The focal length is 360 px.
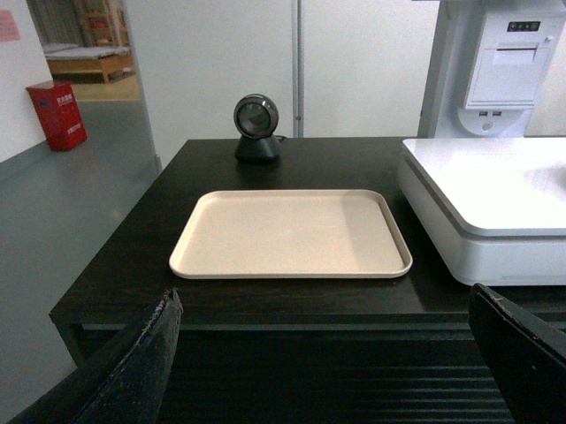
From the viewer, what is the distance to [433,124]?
0.68 m

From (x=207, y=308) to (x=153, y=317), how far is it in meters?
0.33

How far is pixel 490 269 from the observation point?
378 mm

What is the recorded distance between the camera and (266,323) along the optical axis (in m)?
0.39

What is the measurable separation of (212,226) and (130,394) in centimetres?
47.1

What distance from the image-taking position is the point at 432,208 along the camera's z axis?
0.46 metres

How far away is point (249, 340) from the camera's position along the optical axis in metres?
0.40

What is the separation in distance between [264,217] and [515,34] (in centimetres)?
48.7

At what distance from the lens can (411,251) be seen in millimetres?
470

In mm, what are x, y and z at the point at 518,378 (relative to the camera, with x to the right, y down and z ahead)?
(52, 37, 82)

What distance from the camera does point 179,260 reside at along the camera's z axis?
462 mm

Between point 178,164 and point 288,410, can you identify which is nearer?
point 288,410

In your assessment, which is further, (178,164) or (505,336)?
(178,164)

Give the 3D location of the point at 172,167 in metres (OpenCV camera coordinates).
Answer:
(-0.249, -0.110, 0.742)

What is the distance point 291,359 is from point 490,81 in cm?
54.4

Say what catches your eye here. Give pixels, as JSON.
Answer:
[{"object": "red box", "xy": [57, 116]}]

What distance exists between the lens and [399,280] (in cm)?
42.5

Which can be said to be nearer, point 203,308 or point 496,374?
point 496,374
